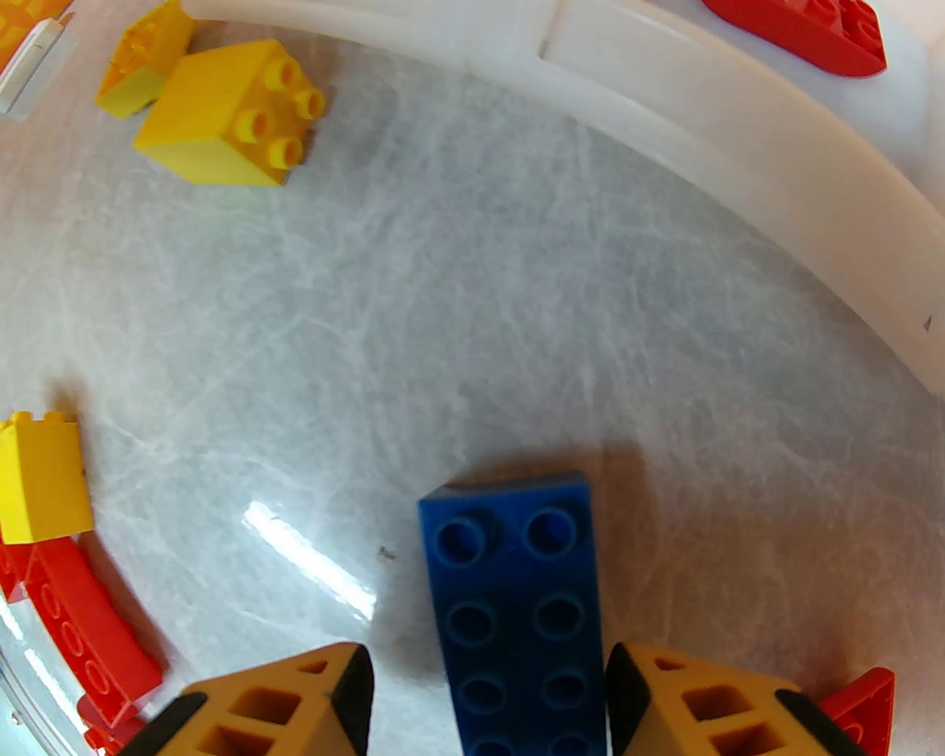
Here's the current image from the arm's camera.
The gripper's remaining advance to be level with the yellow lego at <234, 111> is 5 cm.
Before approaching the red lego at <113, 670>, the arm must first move 12 cm to the left and 4 cm down.
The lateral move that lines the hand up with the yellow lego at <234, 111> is 6 cm to the left.
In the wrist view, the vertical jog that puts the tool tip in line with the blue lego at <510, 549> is 2 cm up.
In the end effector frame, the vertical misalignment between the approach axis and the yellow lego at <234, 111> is 10 cm up.
